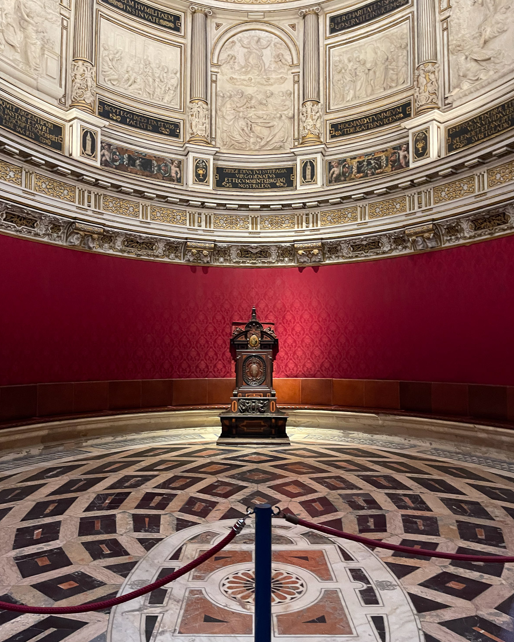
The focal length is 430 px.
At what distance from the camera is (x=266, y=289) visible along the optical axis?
10.2 m

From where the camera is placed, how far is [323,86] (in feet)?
34.1

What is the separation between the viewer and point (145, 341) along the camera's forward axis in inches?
365

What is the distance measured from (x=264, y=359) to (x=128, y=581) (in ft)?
19.6

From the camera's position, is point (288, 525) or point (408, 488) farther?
point (408, 488)

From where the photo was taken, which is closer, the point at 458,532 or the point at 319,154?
the point at 458,532

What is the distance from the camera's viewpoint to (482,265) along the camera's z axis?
7703mm

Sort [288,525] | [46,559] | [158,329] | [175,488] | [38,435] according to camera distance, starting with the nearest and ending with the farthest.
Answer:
[46,559] < [288,525] < [175,488] < [38,435] < [158,329]

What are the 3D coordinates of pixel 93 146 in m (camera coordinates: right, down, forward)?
(-3.36, -3.59, 8.85)

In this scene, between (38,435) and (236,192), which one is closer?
(38,435)

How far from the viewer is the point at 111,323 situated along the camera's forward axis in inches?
348

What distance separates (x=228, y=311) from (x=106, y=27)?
6829 mm

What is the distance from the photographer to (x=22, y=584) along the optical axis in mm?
2980

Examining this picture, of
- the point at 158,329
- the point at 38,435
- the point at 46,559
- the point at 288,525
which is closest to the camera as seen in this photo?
the point at 46,559

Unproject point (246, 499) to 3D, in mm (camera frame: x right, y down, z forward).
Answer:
(-116, 1984, 4761)

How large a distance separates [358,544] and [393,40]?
10.4 m

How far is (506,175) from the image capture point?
7.18m

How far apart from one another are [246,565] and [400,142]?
8.84 m

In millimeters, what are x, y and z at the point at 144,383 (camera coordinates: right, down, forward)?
(-2413, 1328, 9188)

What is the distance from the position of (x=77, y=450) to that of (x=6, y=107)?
6.06 meters

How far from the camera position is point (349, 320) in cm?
957

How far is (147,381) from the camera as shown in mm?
9235

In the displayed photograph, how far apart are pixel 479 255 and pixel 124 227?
6.98m
